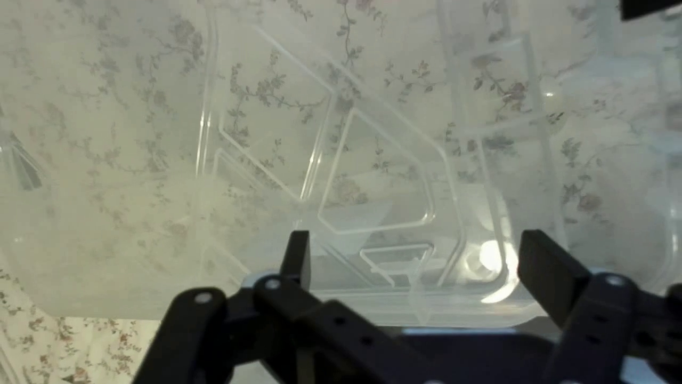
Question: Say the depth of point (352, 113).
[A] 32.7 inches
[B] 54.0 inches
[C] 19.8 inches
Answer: C

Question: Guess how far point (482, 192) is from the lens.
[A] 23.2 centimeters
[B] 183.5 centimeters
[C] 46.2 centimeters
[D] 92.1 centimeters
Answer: C

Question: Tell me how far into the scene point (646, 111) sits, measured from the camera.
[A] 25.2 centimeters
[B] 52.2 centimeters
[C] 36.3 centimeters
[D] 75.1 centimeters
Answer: C

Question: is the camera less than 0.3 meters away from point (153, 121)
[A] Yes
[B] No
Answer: B

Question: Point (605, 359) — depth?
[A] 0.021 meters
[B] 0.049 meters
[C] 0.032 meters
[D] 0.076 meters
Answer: D

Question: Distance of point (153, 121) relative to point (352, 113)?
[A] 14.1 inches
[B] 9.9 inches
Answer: A

